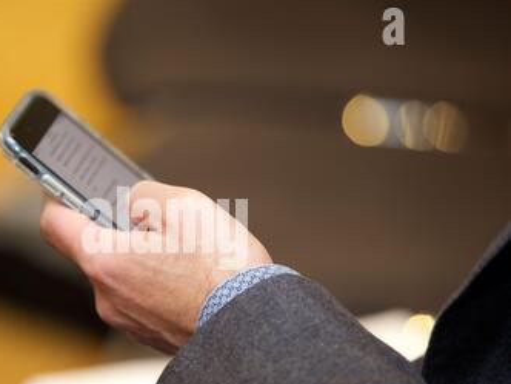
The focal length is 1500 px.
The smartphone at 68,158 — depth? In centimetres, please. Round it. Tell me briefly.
The smartphone at 68,158 is at a depth of 81 cm.
